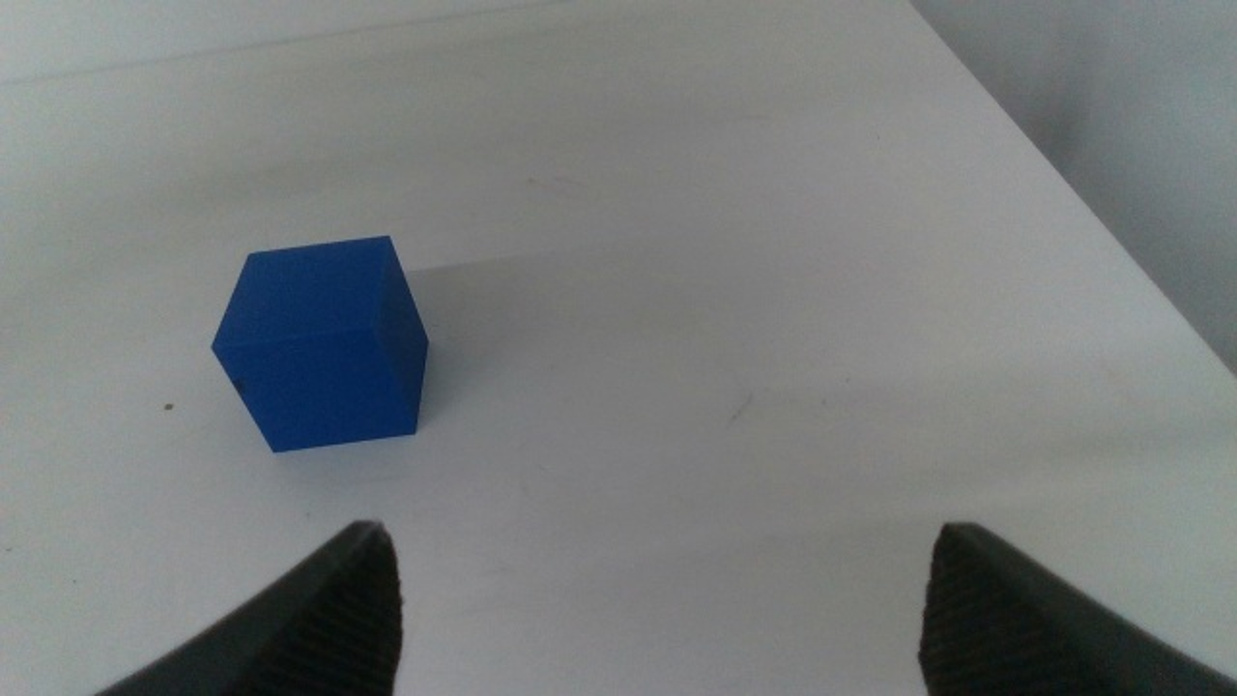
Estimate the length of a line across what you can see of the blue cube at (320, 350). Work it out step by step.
True size ≈ 6.9 cm
Opposite edges: (307, 245), (333, 442)
Apparent size = √((333 − 307)² + (442 − 245)²) = 199 px
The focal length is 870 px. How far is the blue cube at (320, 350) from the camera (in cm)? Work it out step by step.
Distance = focal length × true size ÷ apparent size = 870 × 6.9 ÷ 199 = 30.2 cm
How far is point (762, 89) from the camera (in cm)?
47.8
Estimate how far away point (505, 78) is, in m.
0.520
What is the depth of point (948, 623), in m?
0.111
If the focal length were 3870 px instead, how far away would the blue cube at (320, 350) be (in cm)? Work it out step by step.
Distance = focal length × true size ÷ apparent size = 3870 × 6.9 ÷ 199 = 134.2 cm
